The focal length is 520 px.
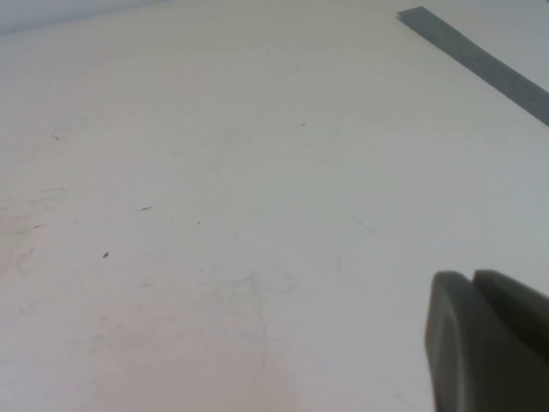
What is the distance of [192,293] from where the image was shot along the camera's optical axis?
1.027 ft

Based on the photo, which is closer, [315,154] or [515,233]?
[515,233]

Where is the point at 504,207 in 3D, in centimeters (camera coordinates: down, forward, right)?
(-0.6, 32.2, 14.2)

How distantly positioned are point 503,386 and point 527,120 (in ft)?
1.228

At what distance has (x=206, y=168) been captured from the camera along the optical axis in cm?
39.1

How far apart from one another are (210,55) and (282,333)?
35.5 cm

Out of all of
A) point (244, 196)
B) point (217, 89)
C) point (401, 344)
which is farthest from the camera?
point (217, 89)

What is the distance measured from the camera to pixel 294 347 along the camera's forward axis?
10.77 inches

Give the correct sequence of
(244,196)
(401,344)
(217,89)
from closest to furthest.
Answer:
(401,344), (244,196), (217,89)

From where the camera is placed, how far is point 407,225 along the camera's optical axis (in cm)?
32.3

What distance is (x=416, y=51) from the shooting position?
1.549 ft

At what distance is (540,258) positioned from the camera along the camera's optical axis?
289 millimetres

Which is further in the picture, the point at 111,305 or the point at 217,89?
the point at 217,89

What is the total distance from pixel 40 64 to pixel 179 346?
1.438 feet

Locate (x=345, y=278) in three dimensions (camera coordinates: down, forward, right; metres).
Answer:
(0.036, 0.301, 0.042)

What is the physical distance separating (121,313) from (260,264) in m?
0.087

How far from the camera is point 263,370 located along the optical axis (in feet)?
0.875

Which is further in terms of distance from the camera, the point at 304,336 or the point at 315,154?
the point at 315,154

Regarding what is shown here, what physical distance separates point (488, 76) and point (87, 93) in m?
0.371

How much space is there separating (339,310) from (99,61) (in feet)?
1.394

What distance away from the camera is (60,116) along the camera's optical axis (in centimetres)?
49.7

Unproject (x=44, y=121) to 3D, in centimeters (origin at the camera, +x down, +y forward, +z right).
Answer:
(-9.0, 49.6, -21.6)

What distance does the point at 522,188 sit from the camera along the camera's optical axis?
33.1 centimetres
